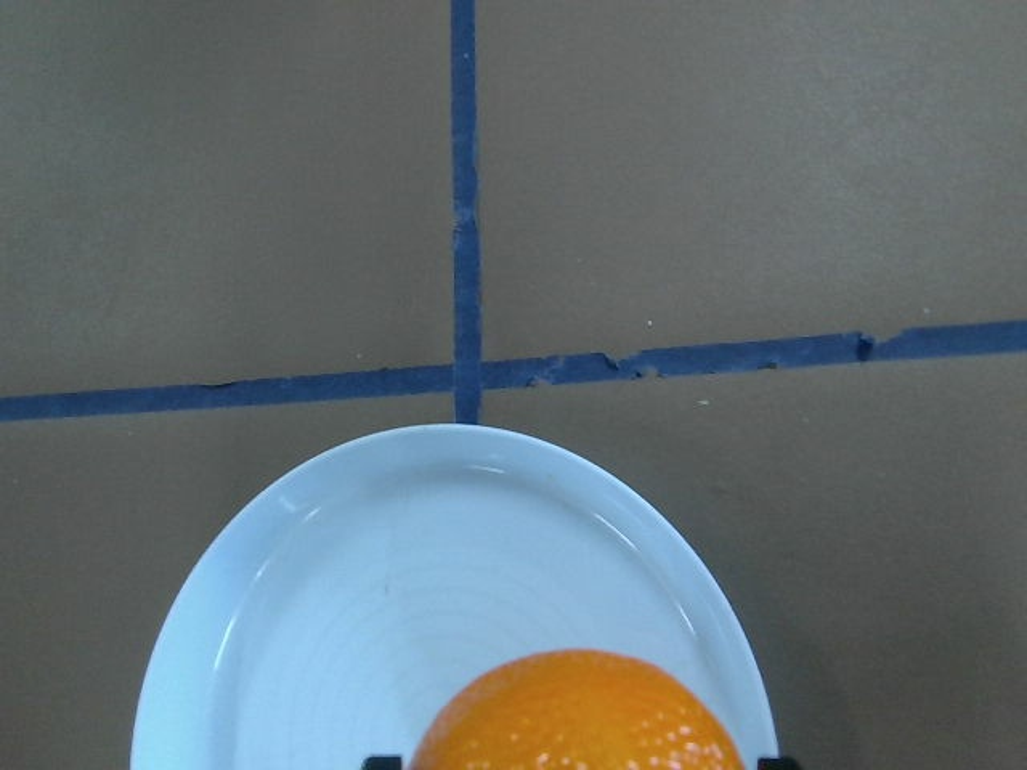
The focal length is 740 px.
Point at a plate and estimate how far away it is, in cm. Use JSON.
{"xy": [403, 595], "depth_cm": 23.7}
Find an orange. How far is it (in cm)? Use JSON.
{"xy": [578, 713], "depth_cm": 16.8}
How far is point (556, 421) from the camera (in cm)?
24.5
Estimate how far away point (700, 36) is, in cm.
27.0
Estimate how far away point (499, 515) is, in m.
0.23
